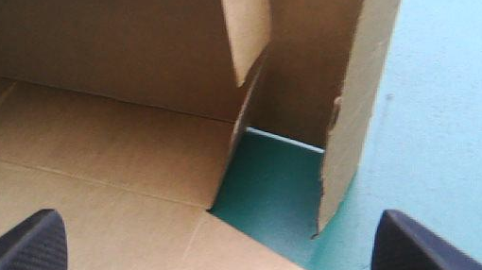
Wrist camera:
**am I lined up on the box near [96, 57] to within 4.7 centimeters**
No

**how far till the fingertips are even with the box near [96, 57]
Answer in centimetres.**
30.3

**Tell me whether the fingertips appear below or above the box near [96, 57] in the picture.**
Below

